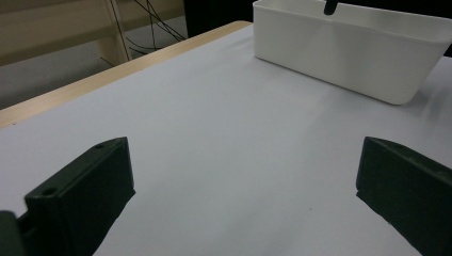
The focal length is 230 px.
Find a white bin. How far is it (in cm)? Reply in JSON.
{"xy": [369, 49], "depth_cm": 30.5}
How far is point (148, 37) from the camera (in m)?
1.967
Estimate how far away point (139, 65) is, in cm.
47.7
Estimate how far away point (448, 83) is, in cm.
37.8
